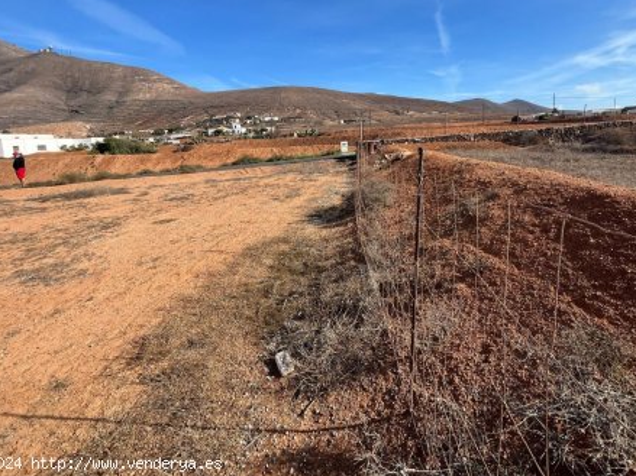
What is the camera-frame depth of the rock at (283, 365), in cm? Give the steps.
Edge pixels: (278, 351), (290, 374)
Real span across the line of sight: about 28.2 cm
Span in the image = sqrt((290 - 278)^2 + (374 - 351)^2) = 26 px
Focal length: about 390 px
Distance = focal length * real span / span in the image = 390 * 28.2 / 26 = 423.0 cm
